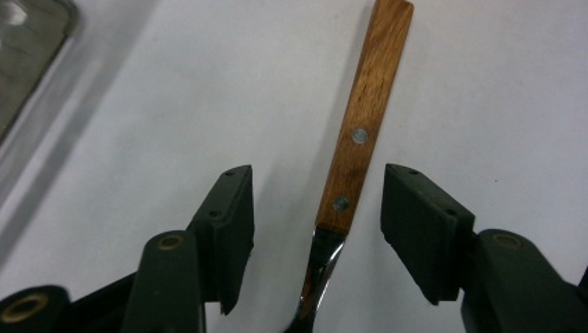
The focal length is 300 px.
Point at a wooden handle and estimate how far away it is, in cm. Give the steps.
Pixel: (384, 39)
Endpoints: (347, 110), (382, 120)
Span in pixels = √((382 - 347)² + (120 - 110)²) = 36 px
Physical span ≈ 1.4 cm
Depth = focal length × physical span / span in pixels = 300 × 1.4 / 36 = 11.7 cm
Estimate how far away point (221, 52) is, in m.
0.13
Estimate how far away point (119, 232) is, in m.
0.12
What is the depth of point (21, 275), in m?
0.12
